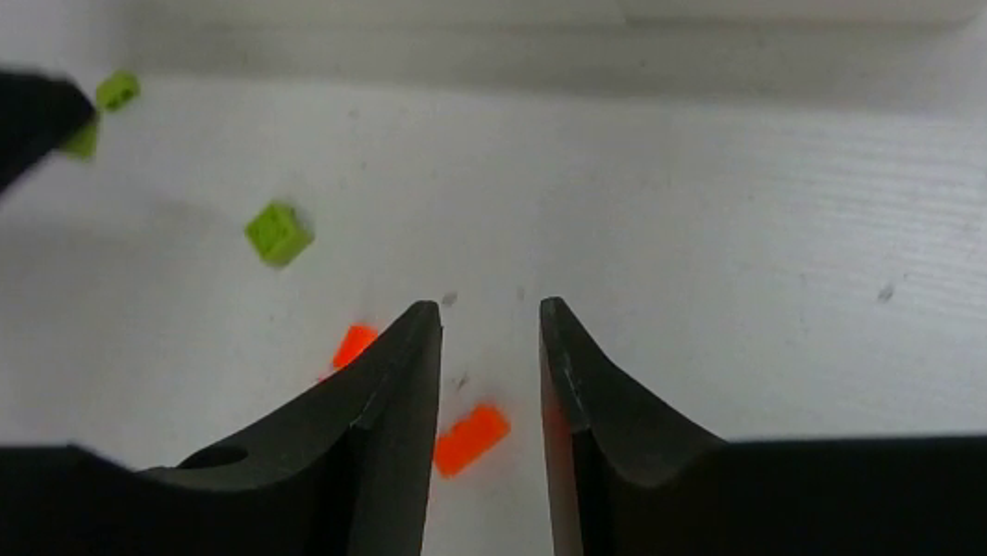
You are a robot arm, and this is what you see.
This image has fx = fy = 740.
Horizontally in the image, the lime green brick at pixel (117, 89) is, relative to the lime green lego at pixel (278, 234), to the left.
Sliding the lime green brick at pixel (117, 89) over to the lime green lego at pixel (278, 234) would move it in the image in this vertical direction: down.
